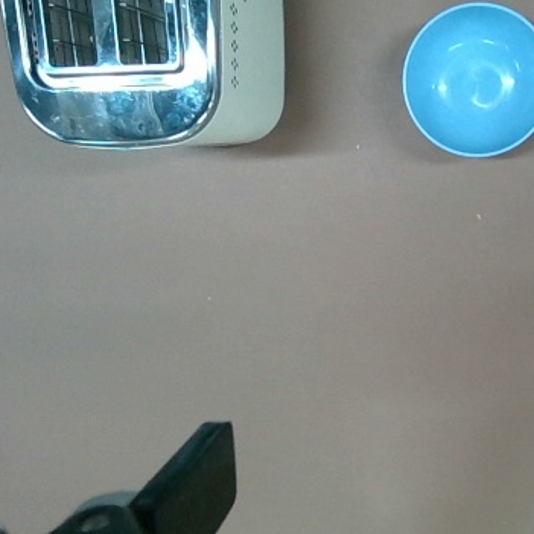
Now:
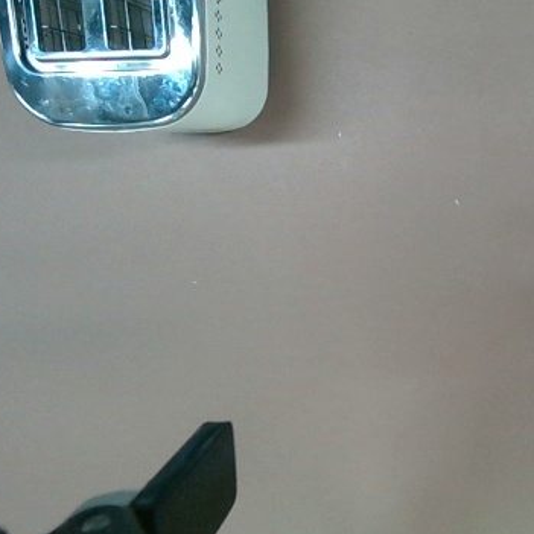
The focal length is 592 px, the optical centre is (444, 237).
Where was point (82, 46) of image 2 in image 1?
[94, 60]
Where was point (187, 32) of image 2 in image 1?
[202, 45]
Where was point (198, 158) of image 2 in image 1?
[212, 172]
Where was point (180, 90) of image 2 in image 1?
[194, 106]
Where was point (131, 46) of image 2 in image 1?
[144, 60]
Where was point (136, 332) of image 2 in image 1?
[149, 350]
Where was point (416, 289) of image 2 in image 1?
[436, 306]
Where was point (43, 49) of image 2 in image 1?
[54, 64]
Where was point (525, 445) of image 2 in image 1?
out of view
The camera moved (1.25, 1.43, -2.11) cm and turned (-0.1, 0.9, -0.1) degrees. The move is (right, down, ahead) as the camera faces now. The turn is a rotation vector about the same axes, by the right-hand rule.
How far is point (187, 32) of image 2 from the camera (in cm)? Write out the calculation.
Match in image 1: (202, 45)
Lens distortion: small
Without the rotation = (202, 45) rotated by (0.1, -0.9, 0.1) degrees = (191, 42)
Disparity in y = 42 - 32 = 10 px
Pixels from centre = 42 - 237 = -195 px
Depth = (focal length × move down - pixels from centre × move ahead) / disparity = (592 × 1.43 - (-195) × (-2.11)) / 10 = (846.56 - 411.45) / 10 = 435.11 / 10 = 43.5 cm
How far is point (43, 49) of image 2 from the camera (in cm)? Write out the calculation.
Match in image 1: (54, 64)
Lens distortion: too large to triangulate
Depth by eye ≈ 43.6 cm
